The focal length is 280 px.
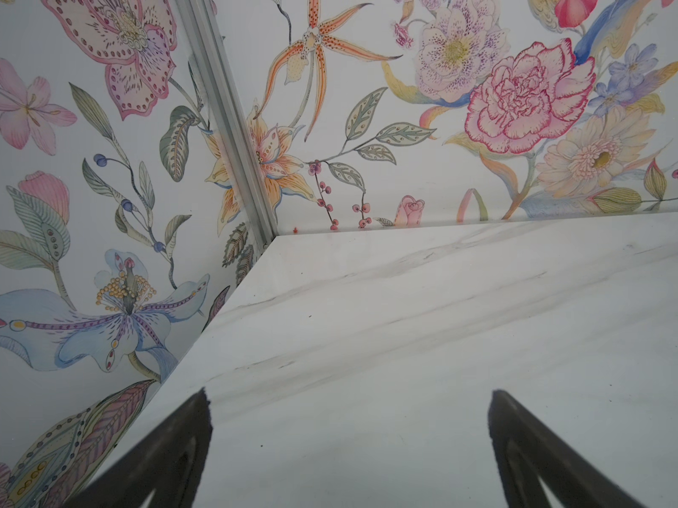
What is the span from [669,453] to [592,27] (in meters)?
0.42

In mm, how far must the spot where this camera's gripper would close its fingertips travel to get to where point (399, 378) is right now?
171

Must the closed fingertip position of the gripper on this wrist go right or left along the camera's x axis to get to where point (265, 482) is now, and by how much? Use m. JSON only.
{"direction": "left", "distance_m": 0.054}

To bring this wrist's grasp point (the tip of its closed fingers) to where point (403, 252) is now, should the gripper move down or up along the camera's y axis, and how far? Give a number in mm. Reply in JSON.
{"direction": "up", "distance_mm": 52}

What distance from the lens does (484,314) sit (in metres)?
0.29

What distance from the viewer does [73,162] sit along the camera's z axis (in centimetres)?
27.8

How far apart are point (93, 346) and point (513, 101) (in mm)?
574

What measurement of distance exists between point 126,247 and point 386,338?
0.30 meters

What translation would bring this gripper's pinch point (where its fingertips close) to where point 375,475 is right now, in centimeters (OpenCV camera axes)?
(2.2, 9.1, 10.0)

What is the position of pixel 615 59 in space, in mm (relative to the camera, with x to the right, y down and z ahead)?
(352, -230, 341)

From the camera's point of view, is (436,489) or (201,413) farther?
(436,489)

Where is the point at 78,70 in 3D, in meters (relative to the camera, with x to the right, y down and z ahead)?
(-0.253, -0.167, 0.283)

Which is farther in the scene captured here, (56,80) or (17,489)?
(56,80)

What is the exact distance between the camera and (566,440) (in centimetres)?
18.9

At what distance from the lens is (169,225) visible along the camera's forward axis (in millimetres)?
379

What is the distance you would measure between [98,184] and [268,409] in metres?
0.27

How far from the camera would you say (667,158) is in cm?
37.9

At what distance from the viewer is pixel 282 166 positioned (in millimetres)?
512

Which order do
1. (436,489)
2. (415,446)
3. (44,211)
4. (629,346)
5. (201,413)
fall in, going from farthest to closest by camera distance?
(44,211) → (629,346) → (415,446) → (436,489) → (201,413)

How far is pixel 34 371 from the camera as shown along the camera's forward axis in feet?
0.82

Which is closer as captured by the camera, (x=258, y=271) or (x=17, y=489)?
(x=17, y=489)

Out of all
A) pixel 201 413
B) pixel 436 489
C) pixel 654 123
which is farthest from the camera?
pixel 654 123

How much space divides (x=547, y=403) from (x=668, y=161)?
41.9 cm

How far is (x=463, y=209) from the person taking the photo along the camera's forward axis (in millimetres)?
480

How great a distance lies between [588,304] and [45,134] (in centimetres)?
52.8

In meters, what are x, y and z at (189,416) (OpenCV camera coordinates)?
(-0.043, 0.044, 0.086)

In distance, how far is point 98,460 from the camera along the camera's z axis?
11.53 inches
